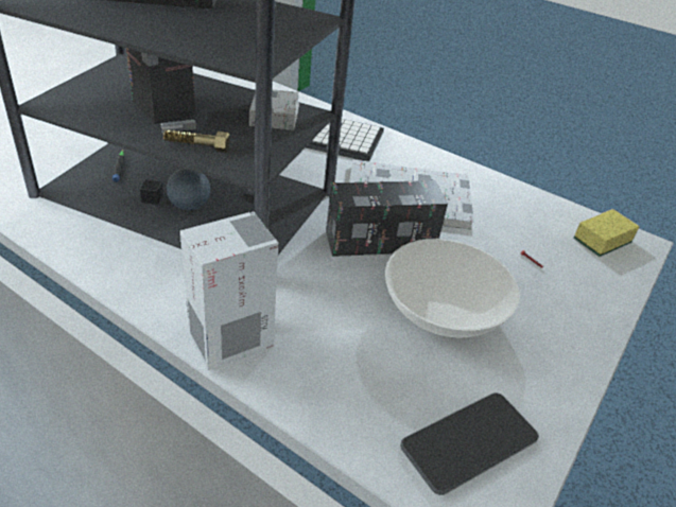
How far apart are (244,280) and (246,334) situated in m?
0.09

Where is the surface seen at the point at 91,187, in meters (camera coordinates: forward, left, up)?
(1.051, 0.422, 0.114)

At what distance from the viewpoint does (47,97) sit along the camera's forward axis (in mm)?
963

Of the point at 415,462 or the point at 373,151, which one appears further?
the point at 373,151

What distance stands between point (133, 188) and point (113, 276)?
218 mm

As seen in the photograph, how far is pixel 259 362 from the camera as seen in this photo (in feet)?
2.64

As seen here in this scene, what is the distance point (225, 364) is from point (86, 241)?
0.33m

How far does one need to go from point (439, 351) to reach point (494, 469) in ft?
0.58

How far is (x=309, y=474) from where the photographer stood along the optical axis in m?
1.60

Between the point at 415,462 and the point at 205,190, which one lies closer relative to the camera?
the point at 415,462

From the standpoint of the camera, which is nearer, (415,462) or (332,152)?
(415,462)

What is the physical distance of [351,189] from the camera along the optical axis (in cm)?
95.7

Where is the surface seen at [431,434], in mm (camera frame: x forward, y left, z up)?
(738, -110, -213)

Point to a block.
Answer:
(152, 192)

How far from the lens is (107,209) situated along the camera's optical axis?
3.308 ft

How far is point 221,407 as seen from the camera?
1.73 meters

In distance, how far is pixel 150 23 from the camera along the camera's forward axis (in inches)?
32.57

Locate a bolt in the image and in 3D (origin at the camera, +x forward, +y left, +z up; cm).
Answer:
(200, 140), at (87.4, 19.6, 16.1)

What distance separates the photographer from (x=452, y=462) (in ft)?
2.34
